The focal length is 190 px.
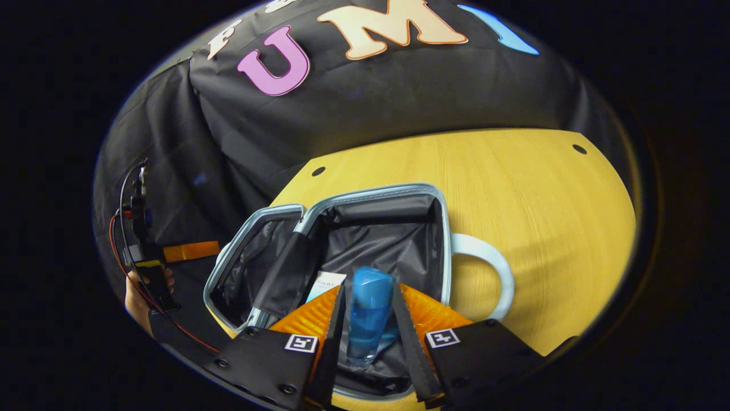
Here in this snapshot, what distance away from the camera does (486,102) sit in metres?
0.36

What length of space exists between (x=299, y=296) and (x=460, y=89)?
673mm

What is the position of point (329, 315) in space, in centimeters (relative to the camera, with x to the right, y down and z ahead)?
(-2.1, 7.2, 9.1)

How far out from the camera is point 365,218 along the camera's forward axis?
0.32 meters

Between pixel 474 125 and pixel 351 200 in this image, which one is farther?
pixel 474 125

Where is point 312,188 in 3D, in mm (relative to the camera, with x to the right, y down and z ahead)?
(-163, -75, 540)

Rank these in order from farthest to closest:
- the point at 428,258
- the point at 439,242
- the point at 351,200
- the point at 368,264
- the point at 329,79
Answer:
the point at 329,79
the point at 351,200
the point at 368,264
the point at 428,258
the point at 439,242

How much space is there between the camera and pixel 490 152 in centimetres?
37.0

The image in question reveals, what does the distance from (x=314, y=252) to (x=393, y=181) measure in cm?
25.3

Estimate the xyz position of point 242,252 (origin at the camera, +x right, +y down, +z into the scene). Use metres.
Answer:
(-0.308, 0.120, 0.370)

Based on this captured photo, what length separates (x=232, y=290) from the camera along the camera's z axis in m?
0.29

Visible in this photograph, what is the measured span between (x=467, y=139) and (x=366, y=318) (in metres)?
0.55

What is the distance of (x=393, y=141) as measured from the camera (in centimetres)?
57.0

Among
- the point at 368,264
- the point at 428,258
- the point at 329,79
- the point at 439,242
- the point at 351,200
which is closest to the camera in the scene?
the point at 439,242

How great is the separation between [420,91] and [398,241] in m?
0.47

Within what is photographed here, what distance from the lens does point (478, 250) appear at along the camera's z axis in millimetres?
192

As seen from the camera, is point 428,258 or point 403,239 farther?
point 403,239

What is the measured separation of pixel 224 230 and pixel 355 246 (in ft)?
2.39

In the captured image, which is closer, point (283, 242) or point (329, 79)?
point (283, 242)

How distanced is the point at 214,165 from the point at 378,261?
89.0cm

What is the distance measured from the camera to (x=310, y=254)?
29.6 cm

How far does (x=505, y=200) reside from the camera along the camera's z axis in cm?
26.4

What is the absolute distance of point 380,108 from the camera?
474mm
